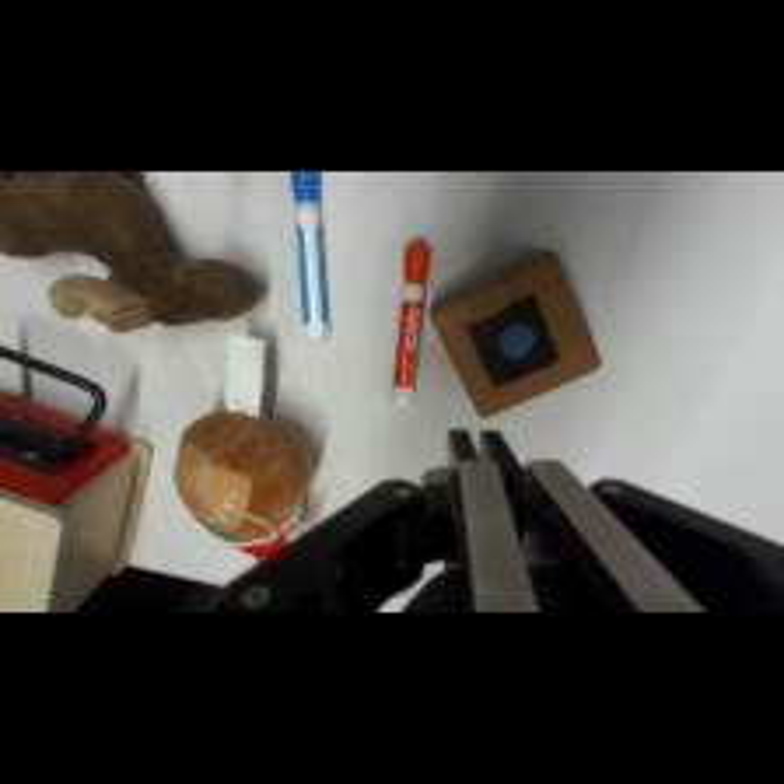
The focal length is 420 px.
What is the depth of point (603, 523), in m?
0.090
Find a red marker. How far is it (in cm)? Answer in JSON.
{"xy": [418, 257], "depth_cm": 28.9}
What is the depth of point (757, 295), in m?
0.293
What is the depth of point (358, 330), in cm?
32.2
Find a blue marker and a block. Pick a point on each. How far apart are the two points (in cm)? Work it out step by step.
Blue marker: pixel (313, 288), depth ≈ 30.1 cm
Block: pixel (519, 334), depth ≈ 27.7 cm
Difference across the image ≈ 14.4 cm
Depth difference = 30.1 − 27.7 = 2.4 cm
Straight-line distance = √(difference across the image² + depth difference²) = √(14.4² + 2.4²) = 14.6 cm
